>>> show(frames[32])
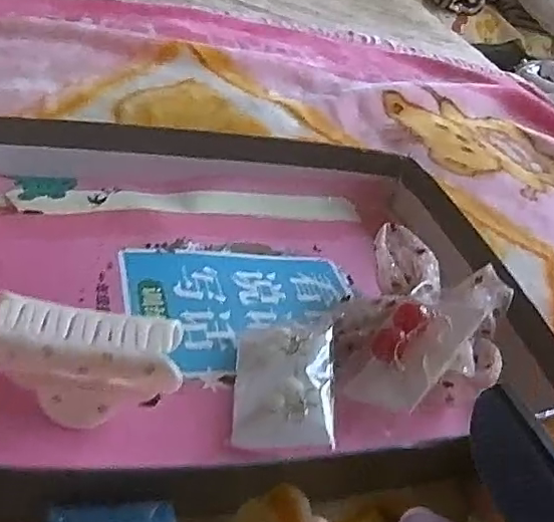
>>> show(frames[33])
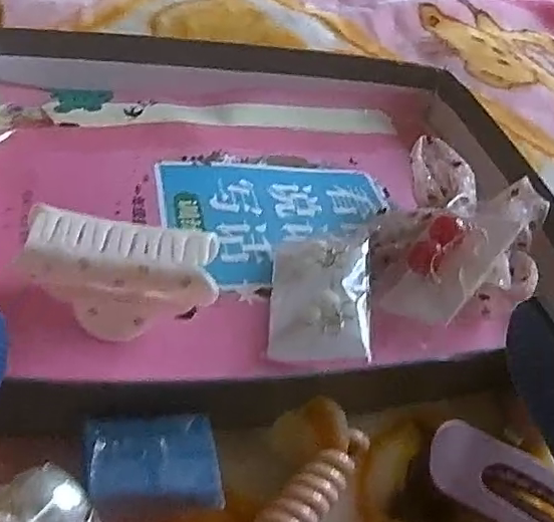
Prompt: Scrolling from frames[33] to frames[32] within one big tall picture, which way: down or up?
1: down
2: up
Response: 2

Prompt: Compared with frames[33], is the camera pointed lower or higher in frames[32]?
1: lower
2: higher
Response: 2

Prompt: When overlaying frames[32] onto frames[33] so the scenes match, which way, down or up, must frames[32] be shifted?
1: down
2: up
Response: 2

